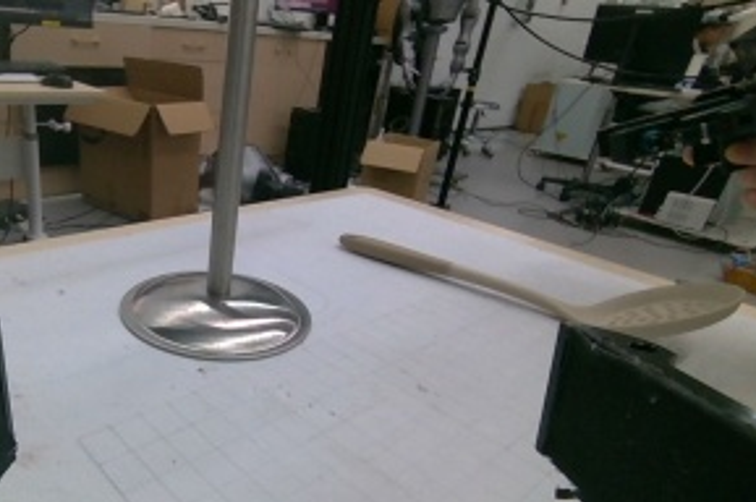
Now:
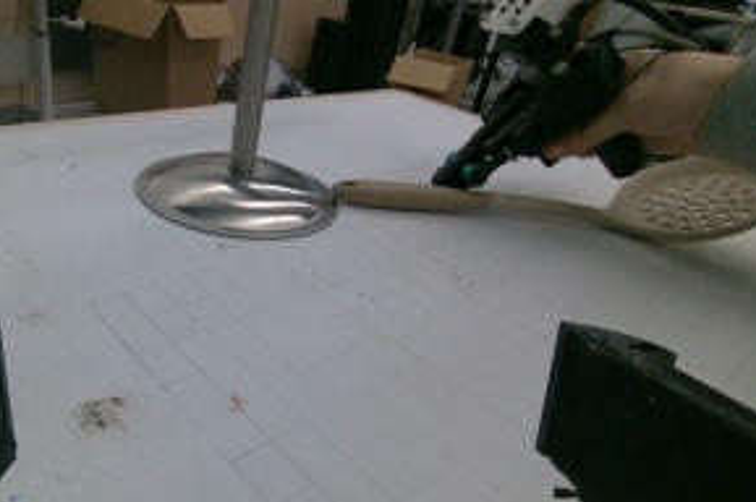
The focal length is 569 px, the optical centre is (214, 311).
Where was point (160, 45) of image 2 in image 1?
[143, 140]
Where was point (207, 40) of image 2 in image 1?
[188, 134]
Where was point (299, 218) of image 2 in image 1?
[274, 335]
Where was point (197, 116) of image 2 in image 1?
[178, 229]
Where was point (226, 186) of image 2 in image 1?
[205, 306]
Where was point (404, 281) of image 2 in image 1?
[373, 396]
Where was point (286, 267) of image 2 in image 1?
[262, 389]
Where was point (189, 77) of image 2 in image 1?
[172, 168]
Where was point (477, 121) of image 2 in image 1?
[443, 219]
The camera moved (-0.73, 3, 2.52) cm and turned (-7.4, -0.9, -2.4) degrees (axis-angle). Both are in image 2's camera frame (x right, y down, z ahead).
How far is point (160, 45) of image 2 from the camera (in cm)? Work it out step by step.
In image 1: (143, 140)
Lens distortion: small
With the camera's turn undone = (143, 140) rotated by (7.4, 0.9, 2.4) degrees = (158, 54)
Disparity in y = 54 - 45 = 9 px, too small to triangulate
Estimated depth: about 201.4 cm
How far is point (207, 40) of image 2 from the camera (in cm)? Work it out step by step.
In image 1: (188, 134)
Lens distortion: small
With the camera's turn undone = (188, 134) rotated by (7.4, 0.9, 2.4) degrees = (205, 49)
Disparity in y = 49 - 40 = 9 px, too small to triangulate
Estimated depth: about 207.1 cm
